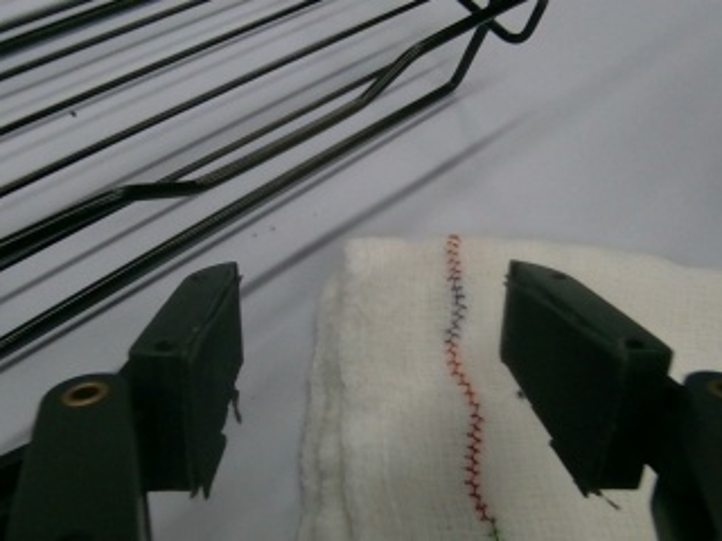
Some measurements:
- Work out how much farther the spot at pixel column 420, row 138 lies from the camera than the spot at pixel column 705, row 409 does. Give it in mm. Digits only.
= 121
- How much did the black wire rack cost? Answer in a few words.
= Can't tell from the photo.
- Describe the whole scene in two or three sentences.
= A folded off-white cloth with a line of mostly red zigzag stitching lies on a pale, smooth surface. A black wire rack stands at the upper left, casting thin shadows. Two dark gripper fingers reach in from the lower left and right, with the right one over the cloth.
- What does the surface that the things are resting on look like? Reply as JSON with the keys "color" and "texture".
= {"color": "pale grey-white", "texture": "smooth"}
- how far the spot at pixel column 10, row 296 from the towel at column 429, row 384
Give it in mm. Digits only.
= 119
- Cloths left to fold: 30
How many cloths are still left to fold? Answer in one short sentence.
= There are 30 cloths left to fold.
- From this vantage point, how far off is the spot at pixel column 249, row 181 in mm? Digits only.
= 163
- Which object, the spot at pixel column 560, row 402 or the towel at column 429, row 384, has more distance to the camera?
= towel at column 429, row 384
